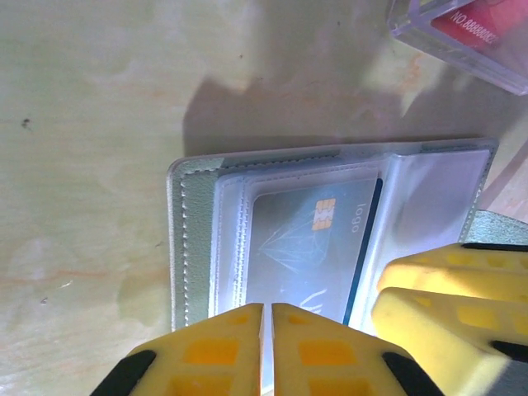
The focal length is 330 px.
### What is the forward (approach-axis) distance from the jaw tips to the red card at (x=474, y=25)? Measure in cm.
5.0 cm more.

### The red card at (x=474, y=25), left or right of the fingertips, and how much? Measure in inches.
I'd say 2.6 in to the right.

